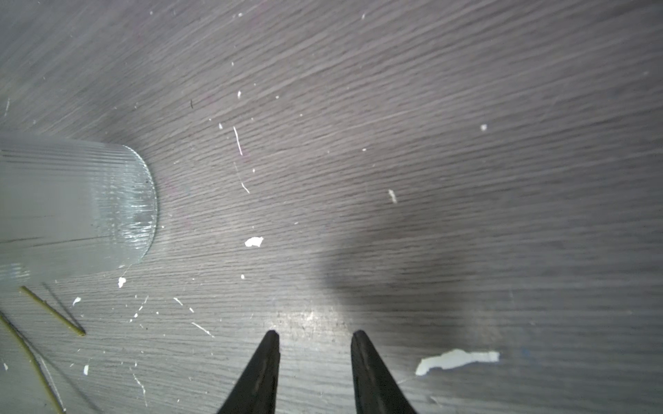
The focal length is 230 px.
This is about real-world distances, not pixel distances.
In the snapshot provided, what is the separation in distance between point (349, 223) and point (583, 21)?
10.6cm

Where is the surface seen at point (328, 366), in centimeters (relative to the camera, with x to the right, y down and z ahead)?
(0.5, 7.8, 12.2)

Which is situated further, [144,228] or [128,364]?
[128,364]

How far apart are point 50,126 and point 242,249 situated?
0.790 ft

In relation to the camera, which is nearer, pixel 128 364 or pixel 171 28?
pixel 171 28

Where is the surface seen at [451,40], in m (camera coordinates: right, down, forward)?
(0.054, -0.064, 0.094)

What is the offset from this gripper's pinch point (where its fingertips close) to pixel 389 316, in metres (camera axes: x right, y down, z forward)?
(0.034, -0.003, 0.015)

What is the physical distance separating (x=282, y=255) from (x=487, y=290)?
9.6cm

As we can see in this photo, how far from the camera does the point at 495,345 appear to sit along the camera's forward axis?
0.094 meters

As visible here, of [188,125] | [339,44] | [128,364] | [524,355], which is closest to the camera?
[524,355]

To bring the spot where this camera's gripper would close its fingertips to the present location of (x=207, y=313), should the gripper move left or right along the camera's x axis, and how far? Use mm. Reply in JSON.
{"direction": "left", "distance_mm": 72}

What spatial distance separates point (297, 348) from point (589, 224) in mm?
135

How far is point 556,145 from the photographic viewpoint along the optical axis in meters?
0.084

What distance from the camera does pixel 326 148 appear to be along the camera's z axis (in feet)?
0.382

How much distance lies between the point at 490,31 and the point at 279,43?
0.095 meters

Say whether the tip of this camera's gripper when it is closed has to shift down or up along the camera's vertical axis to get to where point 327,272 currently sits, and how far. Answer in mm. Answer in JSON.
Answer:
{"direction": "up", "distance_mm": 20}

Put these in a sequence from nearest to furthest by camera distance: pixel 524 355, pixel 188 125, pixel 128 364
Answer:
pixel 524 355 → pixel 188 125 → pixel 128 364

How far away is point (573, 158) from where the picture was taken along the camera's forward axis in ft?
0.269

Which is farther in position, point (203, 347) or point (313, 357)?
point (203, 347)

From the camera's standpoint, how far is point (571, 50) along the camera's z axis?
3.18 inches

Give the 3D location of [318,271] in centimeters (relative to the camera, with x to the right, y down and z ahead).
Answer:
(-0.1, 3.1, 12.2)

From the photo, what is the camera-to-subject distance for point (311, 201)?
12.1cm

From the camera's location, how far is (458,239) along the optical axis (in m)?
0.097

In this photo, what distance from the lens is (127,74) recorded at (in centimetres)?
17.1

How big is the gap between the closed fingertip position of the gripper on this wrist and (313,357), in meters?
0.040

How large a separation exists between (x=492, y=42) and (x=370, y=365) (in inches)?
4.65

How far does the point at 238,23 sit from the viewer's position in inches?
5.20
